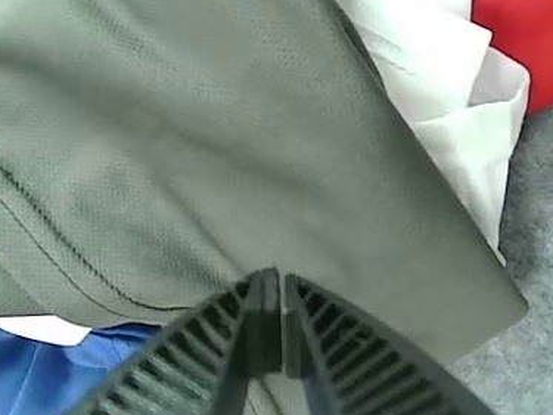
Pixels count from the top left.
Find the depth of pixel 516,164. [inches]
8.6in
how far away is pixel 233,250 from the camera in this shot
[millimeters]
203mm
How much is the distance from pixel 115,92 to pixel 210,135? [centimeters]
3.1cm
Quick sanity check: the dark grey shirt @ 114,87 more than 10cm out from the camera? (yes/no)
Yes
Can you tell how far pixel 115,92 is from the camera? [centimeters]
18.9cm
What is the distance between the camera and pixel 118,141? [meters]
0.202m
